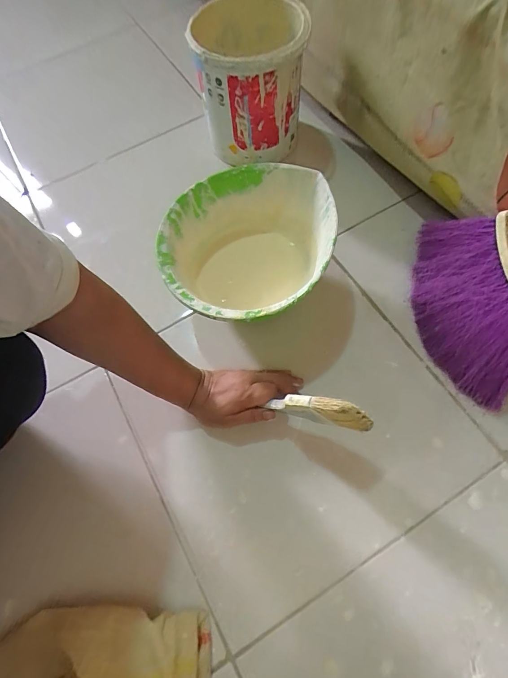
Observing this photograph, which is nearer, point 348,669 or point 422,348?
point 348,669

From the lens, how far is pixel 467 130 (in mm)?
450

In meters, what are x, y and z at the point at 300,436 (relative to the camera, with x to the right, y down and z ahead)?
(0.062, 0.131, 0.467)

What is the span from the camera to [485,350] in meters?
0.449

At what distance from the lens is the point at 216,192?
0.525 meters

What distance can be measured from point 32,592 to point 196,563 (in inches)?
7.88

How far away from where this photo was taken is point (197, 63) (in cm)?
57.6

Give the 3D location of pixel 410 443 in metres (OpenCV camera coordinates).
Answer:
(0.207, 0.138, 0.461)

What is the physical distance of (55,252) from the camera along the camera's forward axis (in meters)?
0.325

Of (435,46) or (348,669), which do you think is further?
(435,46)

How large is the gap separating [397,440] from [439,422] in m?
0.062

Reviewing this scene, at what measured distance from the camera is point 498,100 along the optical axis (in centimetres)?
40.8

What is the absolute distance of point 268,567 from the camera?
417mm

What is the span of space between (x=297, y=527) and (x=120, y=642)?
21.9cm

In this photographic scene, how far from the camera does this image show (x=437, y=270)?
1.667 feet

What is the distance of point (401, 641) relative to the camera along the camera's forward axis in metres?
0.384

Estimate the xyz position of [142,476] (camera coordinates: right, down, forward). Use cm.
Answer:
(-14.7, 18.2, 46.2)

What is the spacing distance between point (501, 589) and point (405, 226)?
0.514 meters

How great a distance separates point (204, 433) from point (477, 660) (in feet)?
1.280

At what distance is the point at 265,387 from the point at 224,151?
1.654 feet
